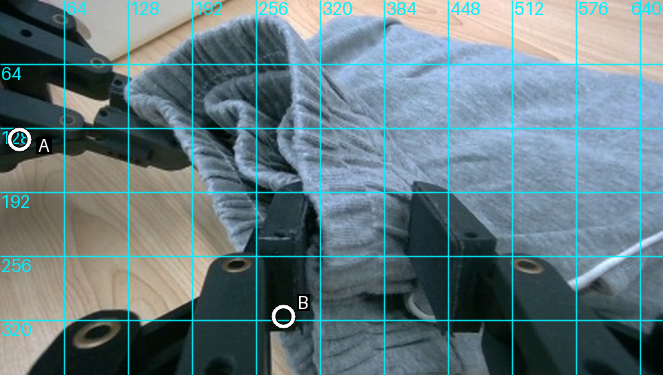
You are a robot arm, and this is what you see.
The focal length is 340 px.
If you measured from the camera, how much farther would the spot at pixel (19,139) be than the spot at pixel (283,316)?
The spot at pixel (19,139) sits 0.046 metres further back.

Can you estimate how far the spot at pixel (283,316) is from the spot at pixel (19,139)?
Roughly 0.119 metres in a straight line.

